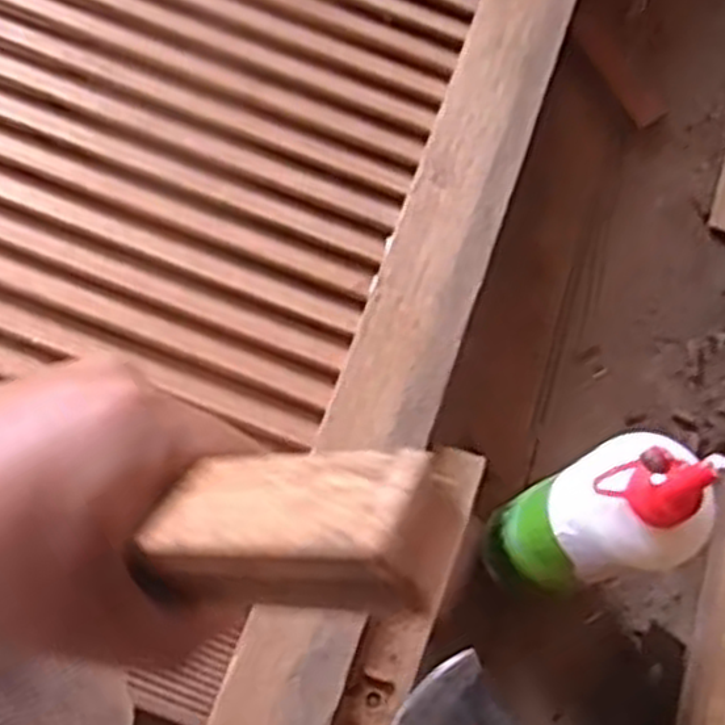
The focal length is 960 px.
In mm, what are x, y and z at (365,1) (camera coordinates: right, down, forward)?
(1, -246, 670)

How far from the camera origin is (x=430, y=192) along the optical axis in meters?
0.612

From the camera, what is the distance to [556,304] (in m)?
0.695

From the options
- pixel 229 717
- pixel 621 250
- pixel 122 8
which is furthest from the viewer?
pixel 621 250

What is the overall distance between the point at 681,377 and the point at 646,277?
0.079 m

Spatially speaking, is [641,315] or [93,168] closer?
[93,168]

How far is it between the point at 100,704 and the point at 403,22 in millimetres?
497

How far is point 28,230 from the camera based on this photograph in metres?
0.580

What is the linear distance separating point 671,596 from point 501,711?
17.4 cm

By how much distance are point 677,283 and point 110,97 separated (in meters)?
0.422

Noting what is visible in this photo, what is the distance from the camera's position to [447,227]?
0.607 m

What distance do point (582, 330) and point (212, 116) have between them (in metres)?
0.296

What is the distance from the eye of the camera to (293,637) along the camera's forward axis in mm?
508

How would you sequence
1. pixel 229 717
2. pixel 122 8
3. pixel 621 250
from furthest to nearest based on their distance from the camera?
pixel 621 250 > pixel 122 8 > pixel 229 717

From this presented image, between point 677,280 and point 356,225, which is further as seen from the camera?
point 677,280

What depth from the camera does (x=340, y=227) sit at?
609 mm

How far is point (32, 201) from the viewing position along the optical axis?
587mm

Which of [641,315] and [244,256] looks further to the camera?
[641,315]

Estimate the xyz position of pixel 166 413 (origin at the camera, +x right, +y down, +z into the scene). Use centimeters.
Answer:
(-5.3, 1.4, 25.2)

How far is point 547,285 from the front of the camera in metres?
0.696

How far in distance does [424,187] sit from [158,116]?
0.179m

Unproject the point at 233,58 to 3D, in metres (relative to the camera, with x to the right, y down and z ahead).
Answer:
(-0.087, -0.203, 0.647)

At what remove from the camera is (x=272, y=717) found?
49.2 centimetres
